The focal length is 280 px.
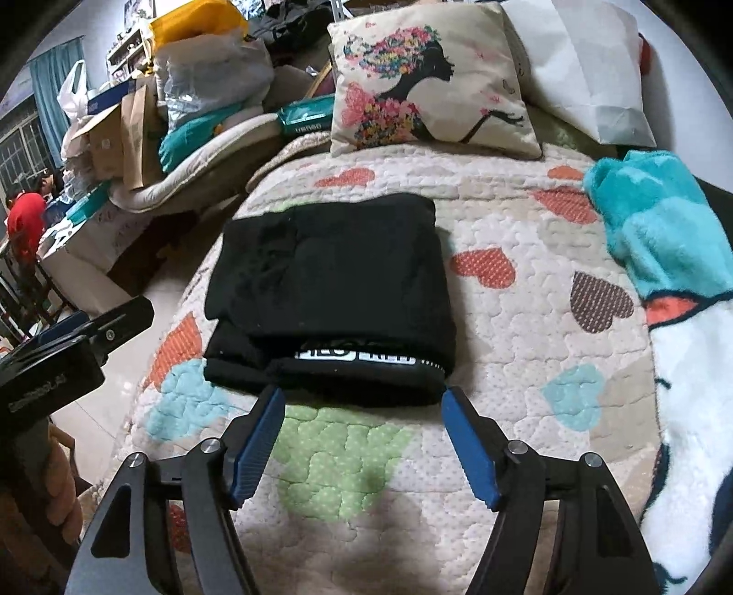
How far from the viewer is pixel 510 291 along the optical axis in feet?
0.707

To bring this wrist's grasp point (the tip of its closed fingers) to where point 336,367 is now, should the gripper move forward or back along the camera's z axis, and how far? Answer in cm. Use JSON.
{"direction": "forward", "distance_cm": 2.1}

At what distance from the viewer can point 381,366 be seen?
14.6 cm

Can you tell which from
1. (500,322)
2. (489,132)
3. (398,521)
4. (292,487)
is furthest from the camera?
(489,132)

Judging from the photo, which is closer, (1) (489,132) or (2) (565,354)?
(2) (565,354)

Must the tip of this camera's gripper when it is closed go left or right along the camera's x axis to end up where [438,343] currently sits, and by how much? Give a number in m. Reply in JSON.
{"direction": "right", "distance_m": 0.041}

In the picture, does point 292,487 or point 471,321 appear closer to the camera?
point 292,487

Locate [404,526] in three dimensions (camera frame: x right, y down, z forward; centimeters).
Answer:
(2.3, 11.6, 12.1)

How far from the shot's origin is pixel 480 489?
0.069 metres

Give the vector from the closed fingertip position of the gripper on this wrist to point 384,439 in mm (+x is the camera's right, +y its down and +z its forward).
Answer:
(12, 39, 31)

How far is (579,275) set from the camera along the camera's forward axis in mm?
207

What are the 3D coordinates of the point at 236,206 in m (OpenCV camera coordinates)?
(-0.629, -0.540, 1.229)

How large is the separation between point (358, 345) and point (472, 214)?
0.741ft

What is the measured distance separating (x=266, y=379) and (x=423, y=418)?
4.15 inches

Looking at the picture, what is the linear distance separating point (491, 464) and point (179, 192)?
75.6 cm

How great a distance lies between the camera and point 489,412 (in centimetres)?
15.8

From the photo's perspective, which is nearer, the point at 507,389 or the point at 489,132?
the point at 507,389

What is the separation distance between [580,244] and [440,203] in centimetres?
17.2

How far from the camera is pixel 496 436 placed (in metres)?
0.079

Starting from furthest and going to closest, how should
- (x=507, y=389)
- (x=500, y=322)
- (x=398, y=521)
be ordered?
(x=500, y=322) > (x=507, y=389) > (x=398, y=521)

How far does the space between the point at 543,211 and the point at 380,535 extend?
351 mm

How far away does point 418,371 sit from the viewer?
144mm

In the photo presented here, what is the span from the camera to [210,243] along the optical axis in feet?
3.471

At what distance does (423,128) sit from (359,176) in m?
0.141

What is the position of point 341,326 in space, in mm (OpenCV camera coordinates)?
(-12, 6, 157)

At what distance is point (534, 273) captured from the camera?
22.2cm

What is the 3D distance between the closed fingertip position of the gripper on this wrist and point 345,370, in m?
0.023
